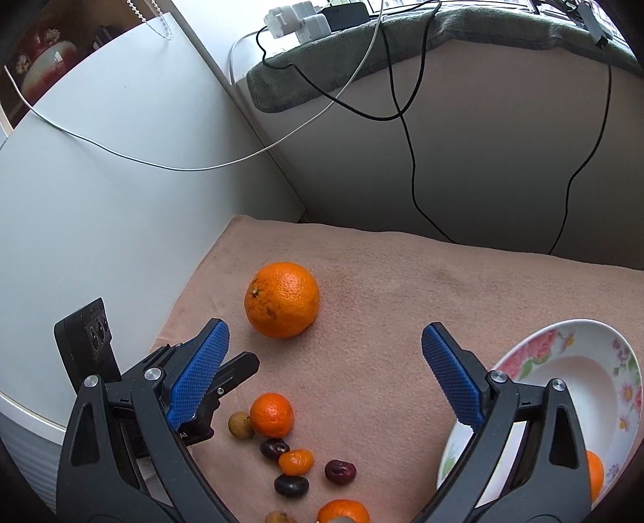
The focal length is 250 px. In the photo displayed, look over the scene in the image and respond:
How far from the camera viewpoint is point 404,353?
0.18 metres

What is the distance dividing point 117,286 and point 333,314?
0.29 meters

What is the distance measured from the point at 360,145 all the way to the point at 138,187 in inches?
12.47

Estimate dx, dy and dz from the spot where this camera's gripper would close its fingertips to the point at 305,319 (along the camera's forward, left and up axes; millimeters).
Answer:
(78, 17, -20)

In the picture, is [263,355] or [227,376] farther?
[263,355]

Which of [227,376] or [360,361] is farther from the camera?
[360,361]

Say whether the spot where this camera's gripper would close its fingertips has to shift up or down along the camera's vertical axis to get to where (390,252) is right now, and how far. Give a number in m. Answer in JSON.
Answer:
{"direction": "up", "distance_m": 0.038}

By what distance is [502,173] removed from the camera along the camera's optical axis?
0.24m

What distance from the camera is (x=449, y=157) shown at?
27.0 centimetres

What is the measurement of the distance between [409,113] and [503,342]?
0.26 m

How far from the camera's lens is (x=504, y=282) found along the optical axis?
17.0 cm

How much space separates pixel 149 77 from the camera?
21.7cm

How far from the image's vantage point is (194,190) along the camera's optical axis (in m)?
0.33

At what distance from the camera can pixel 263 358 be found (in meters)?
0.23

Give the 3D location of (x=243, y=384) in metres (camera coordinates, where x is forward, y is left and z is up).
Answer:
(0.218, 0.082, -0.133)

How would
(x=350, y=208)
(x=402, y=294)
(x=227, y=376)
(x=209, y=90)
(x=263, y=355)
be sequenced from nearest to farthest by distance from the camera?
(x=227, y=376)
(x=402, y=294)
(x=263, y=355)
(x=209, y=90)
(x=350, y=208)

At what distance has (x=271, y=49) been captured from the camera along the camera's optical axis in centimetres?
29.9

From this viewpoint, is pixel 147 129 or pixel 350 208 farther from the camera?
pixel 350 208

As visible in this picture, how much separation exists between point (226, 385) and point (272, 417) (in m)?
0.05

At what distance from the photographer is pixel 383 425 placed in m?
0.15

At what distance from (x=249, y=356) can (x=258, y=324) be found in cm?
4.9

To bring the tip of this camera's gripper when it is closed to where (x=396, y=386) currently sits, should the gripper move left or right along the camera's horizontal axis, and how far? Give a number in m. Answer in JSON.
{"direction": "right", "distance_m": 0.055}

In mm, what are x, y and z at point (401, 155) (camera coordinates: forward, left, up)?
(307, -106, 134)

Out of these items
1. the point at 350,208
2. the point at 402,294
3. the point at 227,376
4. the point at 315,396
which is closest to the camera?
the point at 227,376

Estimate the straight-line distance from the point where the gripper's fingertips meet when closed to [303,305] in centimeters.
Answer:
7.8

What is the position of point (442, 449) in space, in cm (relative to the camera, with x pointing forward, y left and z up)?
(12.0, -8.4, -13.9)

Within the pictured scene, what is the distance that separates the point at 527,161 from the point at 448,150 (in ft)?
0.35
